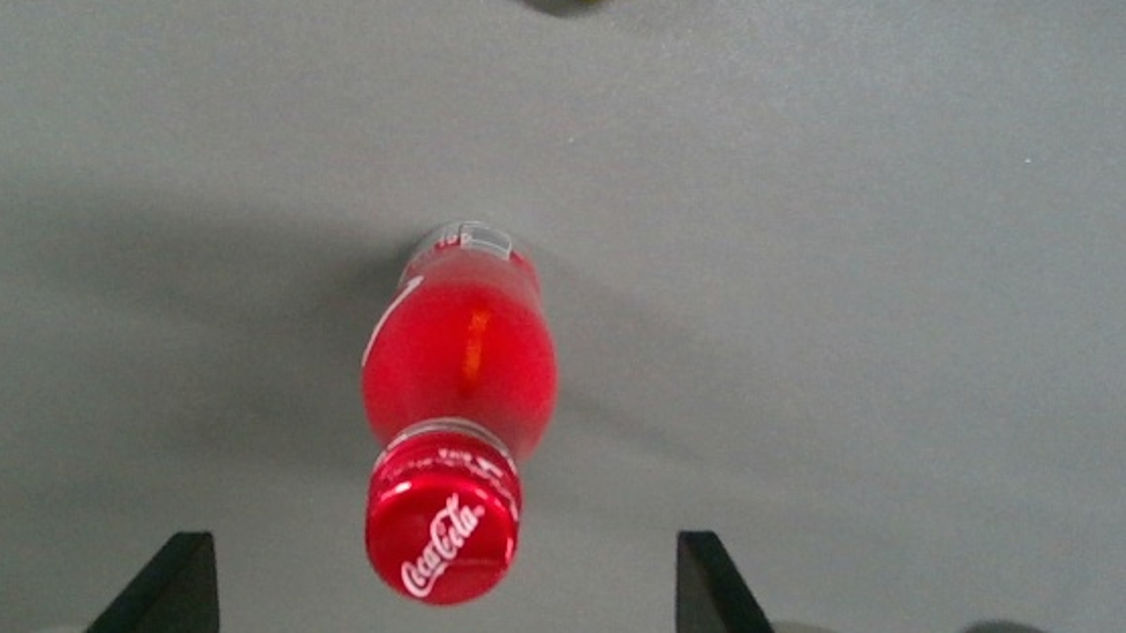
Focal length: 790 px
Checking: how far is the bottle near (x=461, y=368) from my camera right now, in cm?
I'd say 16.6 cm.

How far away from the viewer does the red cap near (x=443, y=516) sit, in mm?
About 125 mm.

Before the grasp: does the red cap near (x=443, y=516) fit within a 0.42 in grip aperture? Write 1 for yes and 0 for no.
0

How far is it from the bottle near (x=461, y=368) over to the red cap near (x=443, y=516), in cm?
Somewhere around 4.5 cm.

